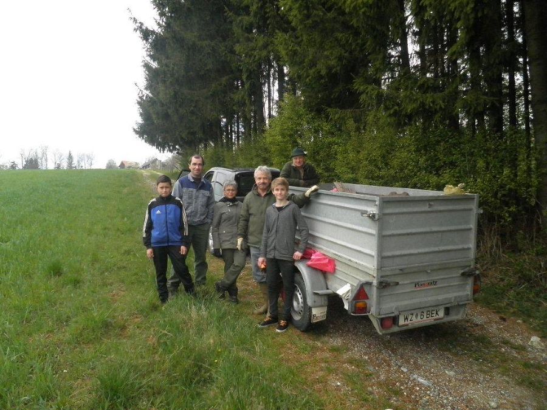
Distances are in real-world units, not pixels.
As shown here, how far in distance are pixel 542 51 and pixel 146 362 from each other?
6557 mm

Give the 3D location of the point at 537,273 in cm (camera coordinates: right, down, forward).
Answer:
(372, 96, 514)

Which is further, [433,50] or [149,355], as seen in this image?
[433,50]

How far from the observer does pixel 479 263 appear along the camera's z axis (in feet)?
19.7

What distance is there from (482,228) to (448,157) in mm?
1350

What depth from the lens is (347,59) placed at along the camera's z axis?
8562 mm

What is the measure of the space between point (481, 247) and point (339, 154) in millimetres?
3751

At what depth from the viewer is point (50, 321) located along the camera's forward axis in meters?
4.12

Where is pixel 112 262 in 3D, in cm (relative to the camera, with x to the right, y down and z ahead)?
(-289, 104, 657)

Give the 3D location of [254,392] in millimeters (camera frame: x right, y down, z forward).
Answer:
(-142, 1440, 2799)

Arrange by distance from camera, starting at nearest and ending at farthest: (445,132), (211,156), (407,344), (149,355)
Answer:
(149,355)
(407,344)
(445,132)
(211,156)

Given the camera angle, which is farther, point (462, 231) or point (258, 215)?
point (258, 215)

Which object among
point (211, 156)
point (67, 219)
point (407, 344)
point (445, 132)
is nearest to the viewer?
point (407, 344)

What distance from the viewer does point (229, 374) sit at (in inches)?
118

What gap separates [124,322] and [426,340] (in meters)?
3.47

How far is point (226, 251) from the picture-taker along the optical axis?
5094 millimetres

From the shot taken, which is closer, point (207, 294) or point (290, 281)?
point (290, 281)

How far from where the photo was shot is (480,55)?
5.74 m

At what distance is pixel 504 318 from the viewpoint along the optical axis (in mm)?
4719

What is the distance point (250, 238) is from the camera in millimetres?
4758

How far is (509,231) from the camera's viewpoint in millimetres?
5844

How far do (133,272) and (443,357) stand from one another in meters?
4.75

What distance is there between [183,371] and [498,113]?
236 inches
